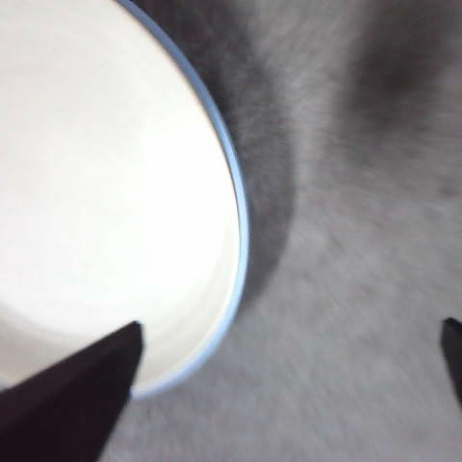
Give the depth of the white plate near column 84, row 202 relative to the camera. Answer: ~0.206 meters.
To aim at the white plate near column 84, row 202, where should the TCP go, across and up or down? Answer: Left 0.099 meters, up 0.009 meters.
